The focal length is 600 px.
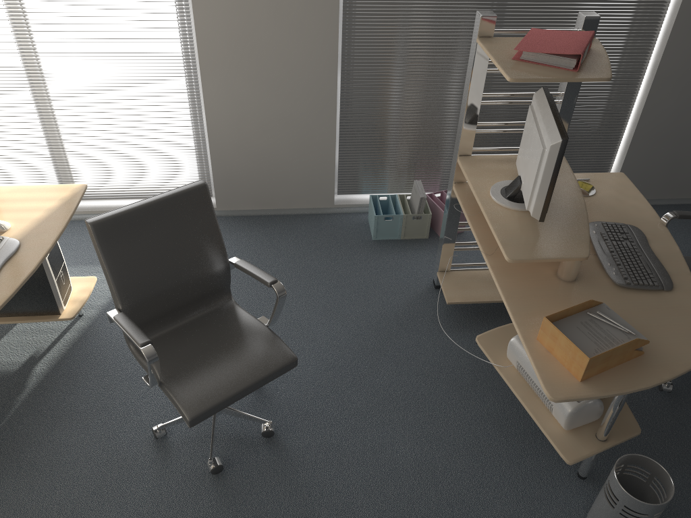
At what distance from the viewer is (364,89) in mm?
3698

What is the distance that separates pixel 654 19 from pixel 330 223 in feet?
7.68

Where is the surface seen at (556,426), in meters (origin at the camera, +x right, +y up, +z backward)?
(0.87, -0.69, -2.46)

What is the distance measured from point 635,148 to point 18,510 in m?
4.09

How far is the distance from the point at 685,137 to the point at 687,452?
7.54 ft

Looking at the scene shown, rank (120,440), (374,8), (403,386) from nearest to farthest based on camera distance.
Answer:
(120,440)
(403,386)
(374,8)

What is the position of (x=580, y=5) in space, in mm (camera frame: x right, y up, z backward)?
(1378, 1485, -3508)

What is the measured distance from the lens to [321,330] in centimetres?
324

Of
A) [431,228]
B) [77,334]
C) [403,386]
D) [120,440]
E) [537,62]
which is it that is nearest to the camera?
[537,62]

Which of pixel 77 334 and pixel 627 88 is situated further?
pixel 627 88

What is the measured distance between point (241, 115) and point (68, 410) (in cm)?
192

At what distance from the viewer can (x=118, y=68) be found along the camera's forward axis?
3.48m

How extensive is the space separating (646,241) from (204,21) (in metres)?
2.54

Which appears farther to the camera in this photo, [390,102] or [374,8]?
[390,102]

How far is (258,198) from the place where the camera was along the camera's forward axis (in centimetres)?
403

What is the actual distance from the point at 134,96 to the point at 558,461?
3.04m

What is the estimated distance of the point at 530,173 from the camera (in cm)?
249

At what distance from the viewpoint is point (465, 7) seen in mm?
3450

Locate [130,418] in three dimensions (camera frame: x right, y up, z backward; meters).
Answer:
(-0.99, -0.74, -2.76)

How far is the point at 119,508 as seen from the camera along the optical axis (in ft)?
7.93

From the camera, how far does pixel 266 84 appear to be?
355 cm

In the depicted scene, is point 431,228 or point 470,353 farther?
point 431,228

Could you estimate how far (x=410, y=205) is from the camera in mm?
3984
